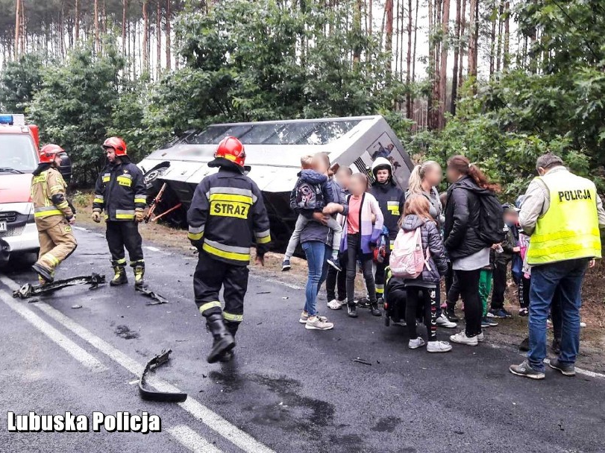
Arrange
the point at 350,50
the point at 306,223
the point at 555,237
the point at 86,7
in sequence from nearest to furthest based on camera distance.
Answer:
the point at 555,237
the point at 306,223
the point at 350,50
the point at 86,7

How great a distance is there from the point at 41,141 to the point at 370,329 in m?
19.2

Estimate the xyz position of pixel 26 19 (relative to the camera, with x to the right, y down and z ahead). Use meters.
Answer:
(-20.79, -15.59, 41.42)

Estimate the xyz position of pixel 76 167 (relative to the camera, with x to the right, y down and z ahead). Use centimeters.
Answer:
(-845, -222, 2056)

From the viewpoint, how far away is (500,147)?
7725 millimetres

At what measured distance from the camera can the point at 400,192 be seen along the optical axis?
6259 millimetres

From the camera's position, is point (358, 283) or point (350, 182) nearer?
point (350, 182)

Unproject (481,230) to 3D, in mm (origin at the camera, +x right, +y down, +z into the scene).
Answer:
(1538, 35, 4728)

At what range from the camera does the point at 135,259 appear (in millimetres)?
6838

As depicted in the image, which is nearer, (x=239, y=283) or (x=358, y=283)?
(x=239, y=283)

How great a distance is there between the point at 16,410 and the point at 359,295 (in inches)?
166

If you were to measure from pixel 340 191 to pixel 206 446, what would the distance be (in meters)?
3.21

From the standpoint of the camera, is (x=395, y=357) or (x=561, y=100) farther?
(x=561, y=100)

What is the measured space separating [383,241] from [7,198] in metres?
5.32

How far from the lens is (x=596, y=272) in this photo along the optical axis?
298 inches

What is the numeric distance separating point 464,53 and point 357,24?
10.1m

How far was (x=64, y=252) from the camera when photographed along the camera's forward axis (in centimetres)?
681

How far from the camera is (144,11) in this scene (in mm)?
31306

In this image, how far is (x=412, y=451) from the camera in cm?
306

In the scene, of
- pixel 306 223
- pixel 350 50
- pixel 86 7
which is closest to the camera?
pixel 306 223

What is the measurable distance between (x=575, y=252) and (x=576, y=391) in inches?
39.0

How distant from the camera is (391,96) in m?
13.9

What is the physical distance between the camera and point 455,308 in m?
6.32
